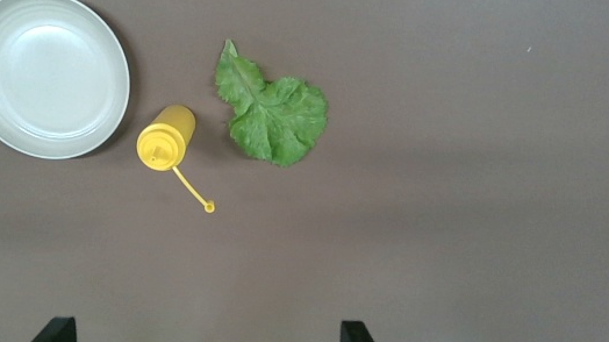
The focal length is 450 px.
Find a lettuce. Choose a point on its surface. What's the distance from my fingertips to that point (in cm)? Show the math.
Where the fingertips would meet: pixel (212, 331), depth ≈ 16.4 cm
Lettuce: pixel (274, 116), depth ≈ 56.2 cm
Ahead = object depth - fingertip depth = 56.2 - 16.4 = 39.8 cm
Right of the fingertips ≈ 5.2 cm
Down from the fingertips ≈ -12.2 cm
Distance = √(ahead² + right² + down²) = √(39.8² + 5.2² + (-12.2)²) = 42.0 cm
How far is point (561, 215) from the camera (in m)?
0.62
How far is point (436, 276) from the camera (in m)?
0.64
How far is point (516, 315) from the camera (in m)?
0.66
